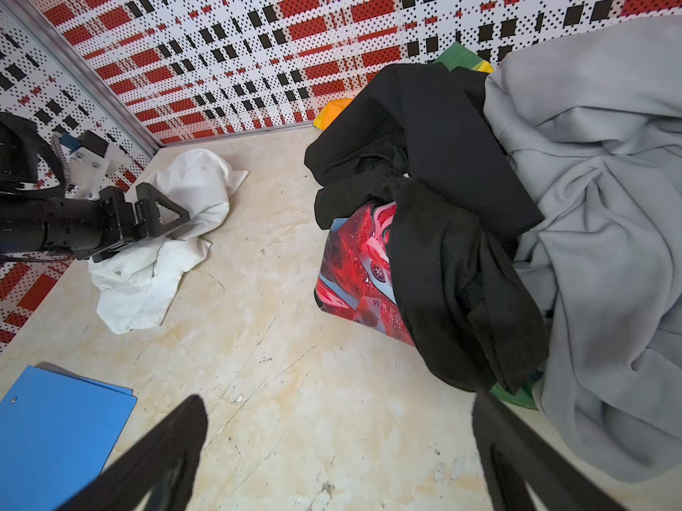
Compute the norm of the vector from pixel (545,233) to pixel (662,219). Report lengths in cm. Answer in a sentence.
I get 6.0 cm.
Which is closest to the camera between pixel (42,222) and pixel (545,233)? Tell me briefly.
Closer: pixel (545,233)
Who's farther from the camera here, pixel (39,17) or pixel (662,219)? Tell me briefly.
Looks like pixel (39,17).
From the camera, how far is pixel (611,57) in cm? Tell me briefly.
About 18.2 cm.
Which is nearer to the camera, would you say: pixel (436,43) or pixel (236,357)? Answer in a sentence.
Pixel (236,357) is nearer the lens.
